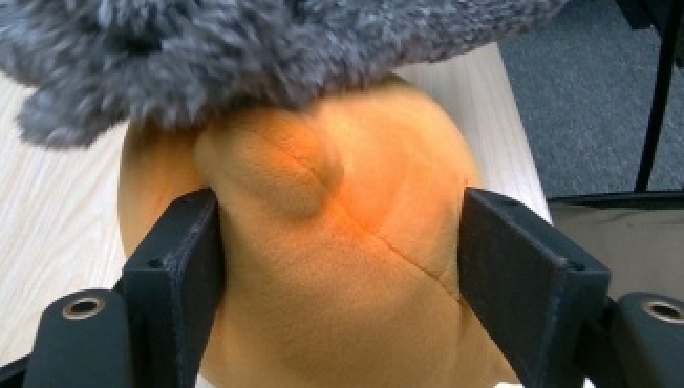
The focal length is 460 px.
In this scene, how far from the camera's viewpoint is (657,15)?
121.2cm

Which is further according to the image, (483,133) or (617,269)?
(617,269)

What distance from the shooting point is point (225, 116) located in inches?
3.38

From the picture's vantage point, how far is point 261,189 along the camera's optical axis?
8.4 centimetres

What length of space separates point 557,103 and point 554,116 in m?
0.043

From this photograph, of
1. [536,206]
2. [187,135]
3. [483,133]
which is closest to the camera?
[187,135]

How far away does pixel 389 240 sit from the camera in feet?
0.294

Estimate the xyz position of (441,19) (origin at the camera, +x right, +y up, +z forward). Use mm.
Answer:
(27, 47, 125)

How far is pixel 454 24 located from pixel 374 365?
92mm

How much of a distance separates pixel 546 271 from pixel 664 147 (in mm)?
1129

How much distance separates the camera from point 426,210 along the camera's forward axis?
97mm

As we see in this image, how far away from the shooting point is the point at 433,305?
9.1 cm

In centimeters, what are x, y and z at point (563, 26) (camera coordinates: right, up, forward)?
(59.4, 45.3, 127.6)

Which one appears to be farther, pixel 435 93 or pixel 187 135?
pixel 435 93

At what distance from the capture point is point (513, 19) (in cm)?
14.1

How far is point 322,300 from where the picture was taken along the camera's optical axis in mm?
85

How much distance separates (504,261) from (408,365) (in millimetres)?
30
